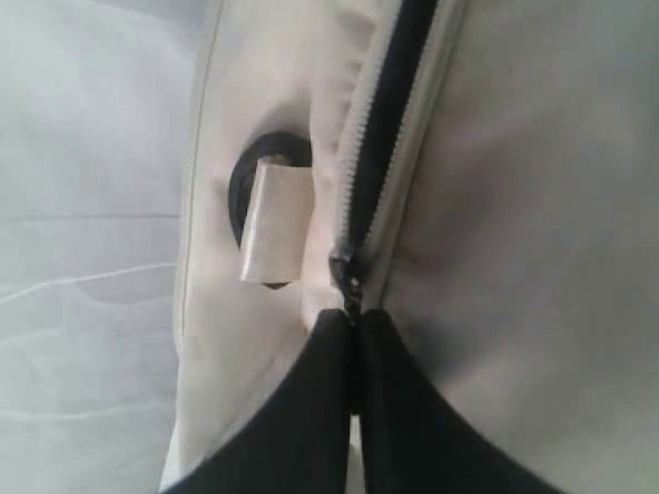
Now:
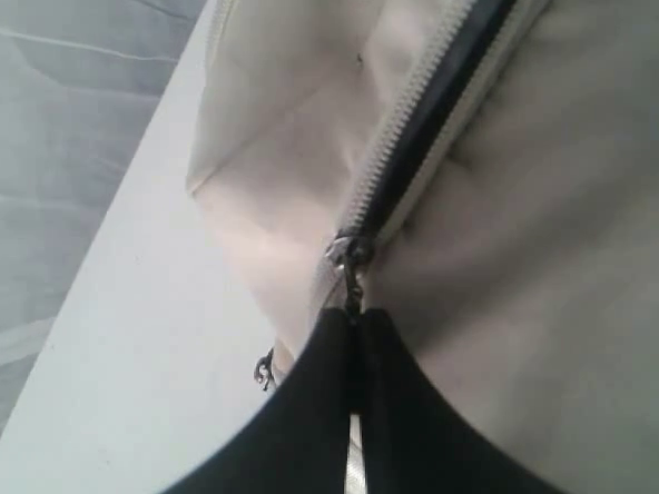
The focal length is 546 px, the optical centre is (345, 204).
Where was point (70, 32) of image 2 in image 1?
[123, 262]
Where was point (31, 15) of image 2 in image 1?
[87, 260]
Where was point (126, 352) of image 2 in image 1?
out of view
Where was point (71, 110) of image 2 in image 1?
[137, 323]
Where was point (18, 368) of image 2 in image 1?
out of view
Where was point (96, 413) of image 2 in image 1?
out of view
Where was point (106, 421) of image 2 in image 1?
out of view
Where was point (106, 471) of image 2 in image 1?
out of view
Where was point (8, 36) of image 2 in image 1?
[70, 283]
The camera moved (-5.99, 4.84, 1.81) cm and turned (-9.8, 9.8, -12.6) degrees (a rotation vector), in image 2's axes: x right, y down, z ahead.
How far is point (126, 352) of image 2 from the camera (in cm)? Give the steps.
Same point in image 1: out of view, so can't triangulate
Estimated depth ~ 44.6 cm
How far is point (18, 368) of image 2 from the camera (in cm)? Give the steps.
Same point in image 1: out of view, so can't triangulate
Estimated depth ~ 53.7 cm
